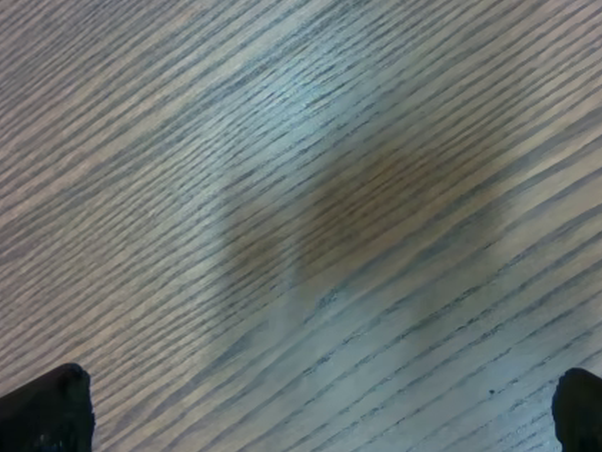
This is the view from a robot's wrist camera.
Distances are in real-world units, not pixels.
Pixel (561, 312) and pixel (406, 179) are 3.2 inches apart.
Pixel (389, 130) has a depth from the camera of 6.8 inches.
As far as I can tell, pixel (216, 319) is 7.8 inches from the camera.
Measured point to point, pixel (389, 130) and pixel (216, 319) are 4.1 inches apart.
Straight-line distance, pixel (386, 205) to pixel (316, 255): 1.3 inches.
